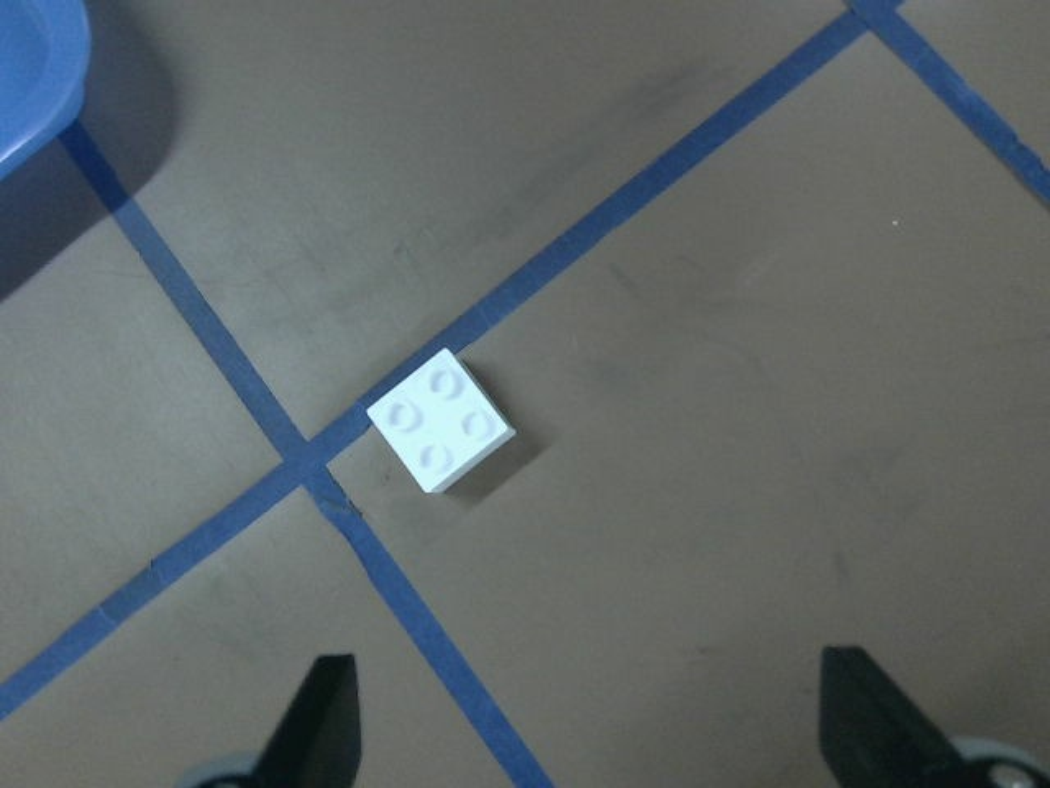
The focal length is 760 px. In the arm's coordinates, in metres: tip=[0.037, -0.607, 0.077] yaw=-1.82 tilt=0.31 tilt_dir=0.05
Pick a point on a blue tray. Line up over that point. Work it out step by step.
Blue tray: at (53, 28)
Spot straight below the gripper: (593, 627)
Gap right in the image ≈ -0.166 m
Gap up in the image ≈ 0.194 m
Image right, in the arm's axes = (cos(yaw), sin(yaw)) = (cos(-1.82), sin(-1.82)) = (-0.247, -0.969)
Image up, in the arm's axes = (-sin(yaw), cos(yaw)) = (0.969, -0.247)
Move = gap right · image right + gap up · image up = -0.166 · (-0.247, -0.969) + 0.194 · (0.969, -0.247) = (0.229, 0.113) m
New position = tip + move = (0.037, -0.607) + (0.229, 0.113) = (0.266, -0.494) m
Distance to move = √(0.229² + 0.113²) = 0.255 m
Lined up before moving (within 0.02 m)? 0.255 ≥ 0.02, so no
